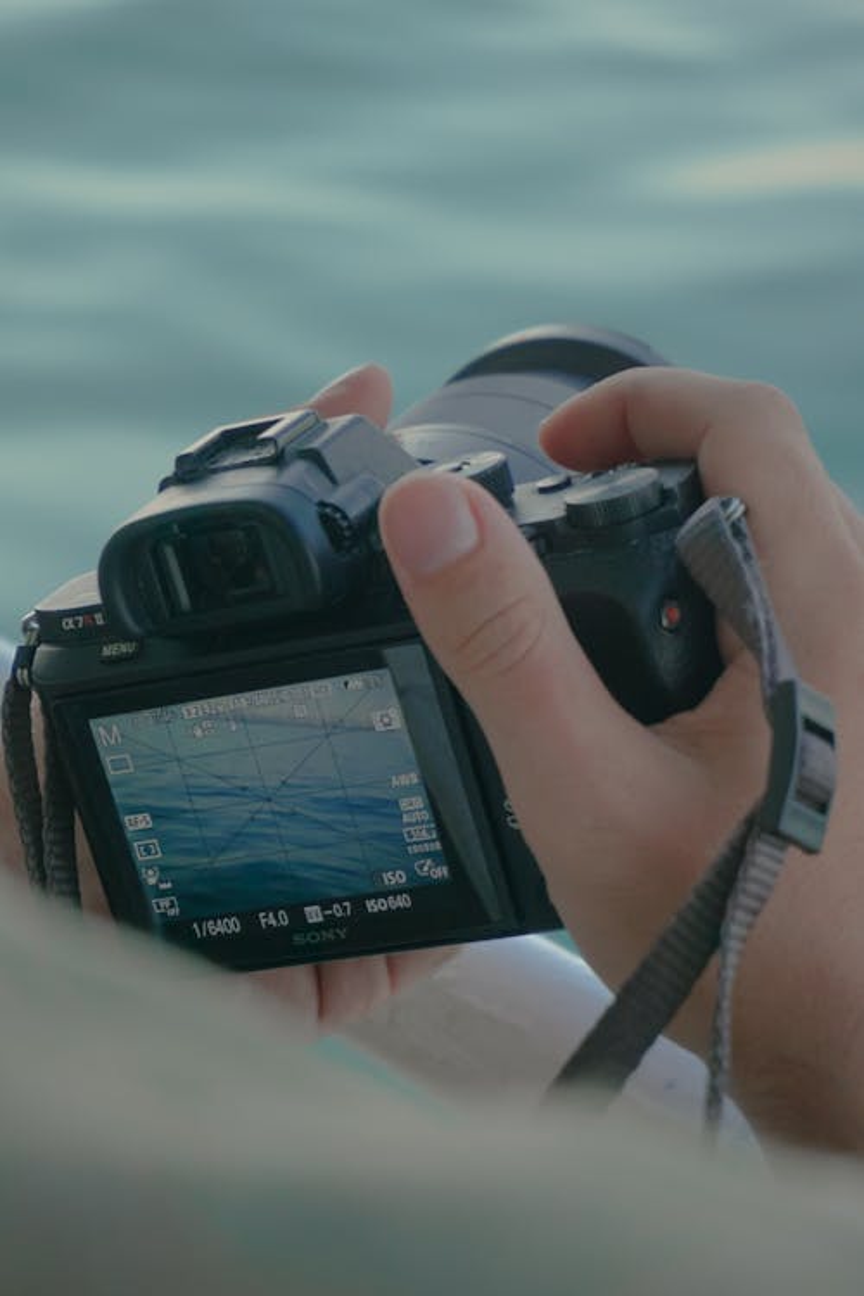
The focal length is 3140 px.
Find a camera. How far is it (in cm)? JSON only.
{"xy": [330, 674], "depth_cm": 62.3}
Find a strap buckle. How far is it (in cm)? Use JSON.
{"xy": [799, 766], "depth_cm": 53.5}
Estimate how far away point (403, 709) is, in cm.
62.2
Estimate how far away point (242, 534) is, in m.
0.608
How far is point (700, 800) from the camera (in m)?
0.584
